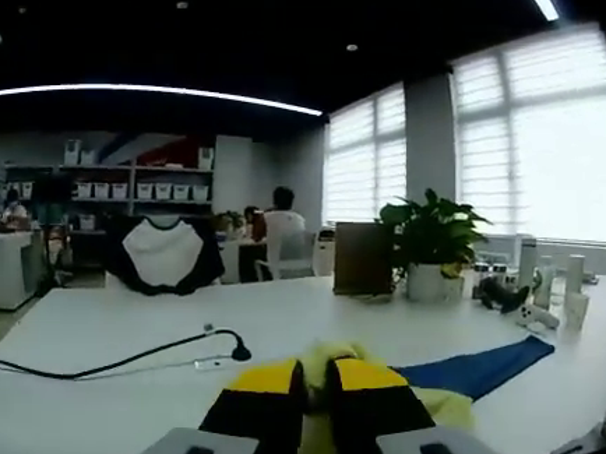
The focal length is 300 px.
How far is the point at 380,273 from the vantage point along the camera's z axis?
99.5 cm

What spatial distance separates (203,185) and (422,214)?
4616 mm

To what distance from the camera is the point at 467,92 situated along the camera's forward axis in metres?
2.305

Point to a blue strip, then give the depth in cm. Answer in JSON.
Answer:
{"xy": [476, 369], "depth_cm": 40.9}

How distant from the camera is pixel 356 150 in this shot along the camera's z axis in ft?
12.715

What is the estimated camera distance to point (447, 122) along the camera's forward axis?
2499mm

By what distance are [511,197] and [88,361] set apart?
270.2 centimetres

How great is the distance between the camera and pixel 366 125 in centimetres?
370.0

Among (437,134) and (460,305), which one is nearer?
(460,305)

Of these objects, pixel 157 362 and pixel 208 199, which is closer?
pixel 157 362

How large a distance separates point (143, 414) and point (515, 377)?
1.908 ft

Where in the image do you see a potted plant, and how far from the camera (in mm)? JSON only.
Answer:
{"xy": [434, 239], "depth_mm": 854}

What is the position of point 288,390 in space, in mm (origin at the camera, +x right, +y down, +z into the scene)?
(-5, 53, 86)

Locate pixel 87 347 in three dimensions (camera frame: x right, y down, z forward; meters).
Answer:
(-0.429, 0.234, 0.427)

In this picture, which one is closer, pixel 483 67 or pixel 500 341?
pixel 500 341

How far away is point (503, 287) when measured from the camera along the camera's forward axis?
0.788 m

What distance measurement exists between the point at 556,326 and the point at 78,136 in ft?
19.995

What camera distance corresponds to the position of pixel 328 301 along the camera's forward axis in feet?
3.005

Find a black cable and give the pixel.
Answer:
(141,358)

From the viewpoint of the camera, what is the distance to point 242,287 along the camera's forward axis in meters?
1.056
